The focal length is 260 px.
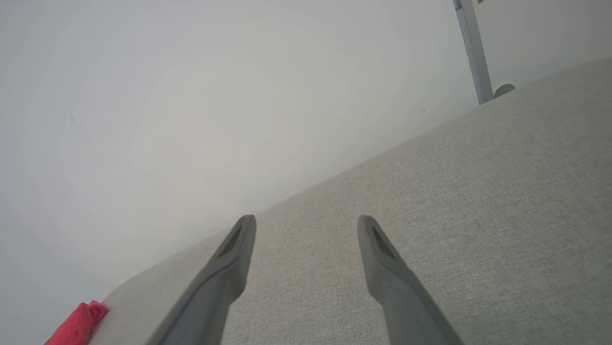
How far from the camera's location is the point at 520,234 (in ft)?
0.595

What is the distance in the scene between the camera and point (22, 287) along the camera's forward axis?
0.767m

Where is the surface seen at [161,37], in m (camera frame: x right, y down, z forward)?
(-0.270, -0.251, 0.499)

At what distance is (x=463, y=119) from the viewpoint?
36.1 centimetres

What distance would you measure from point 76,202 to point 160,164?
0.996 feet

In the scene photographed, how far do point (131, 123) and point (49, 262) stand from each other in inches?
25.97

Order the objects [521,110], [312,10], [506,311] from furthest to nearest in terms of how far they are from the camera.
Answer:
[312,10], [521,110], [506,311]

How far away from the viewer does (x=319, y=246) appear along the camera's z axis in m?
0.287

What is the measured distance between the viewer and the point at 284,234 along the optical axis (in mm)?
348

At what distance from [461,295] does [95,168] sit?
0.781 metres

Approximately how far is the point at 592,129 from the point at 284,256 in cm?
32.4

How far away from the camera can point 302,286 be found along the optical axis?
250 millimetres

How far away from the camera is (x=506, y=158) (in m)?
0.248

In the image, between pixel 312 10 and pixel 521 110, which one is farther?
pixel 312 10

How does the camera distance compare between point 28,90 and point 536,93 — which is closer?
point 536,93

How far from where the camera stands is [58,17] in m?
0.488

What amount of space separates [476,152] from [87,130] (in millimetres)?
741

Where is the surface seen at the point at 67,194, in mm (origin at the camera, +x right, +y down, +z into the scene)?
(-641, 57, 672)

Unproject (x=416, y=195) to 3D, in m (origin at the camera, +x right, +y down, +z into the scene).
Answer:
(0.116, 0.025, 0.271)

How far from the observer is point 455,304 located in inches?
6.55

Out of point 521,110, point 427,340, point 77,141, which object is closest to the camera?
point 427,340

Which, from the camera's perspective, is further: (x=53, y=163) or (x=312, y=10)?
(x=53, y=163)

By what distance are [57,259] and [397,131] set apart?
1.089 meters
